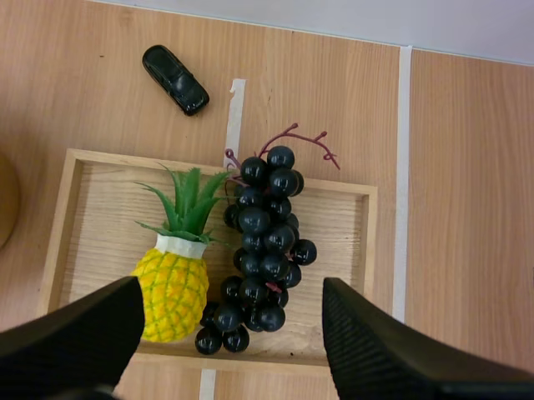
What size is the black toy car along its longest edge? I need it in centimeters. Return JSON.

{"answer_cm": 6.8}

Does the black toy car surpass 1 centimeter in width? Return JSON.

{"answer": true}

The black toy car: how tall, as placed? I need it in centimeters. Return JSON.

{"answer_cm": 2.2}

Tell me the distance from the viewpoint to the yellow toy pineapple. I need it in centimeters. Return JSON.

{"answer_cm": 21.8}

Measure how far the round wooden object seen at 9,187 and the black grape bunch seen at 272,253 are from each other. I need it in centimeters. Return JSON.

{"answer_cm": 22.4}

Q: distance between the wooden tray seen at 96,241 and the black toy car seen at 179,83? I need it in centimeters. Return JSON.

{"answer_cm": 15.2}

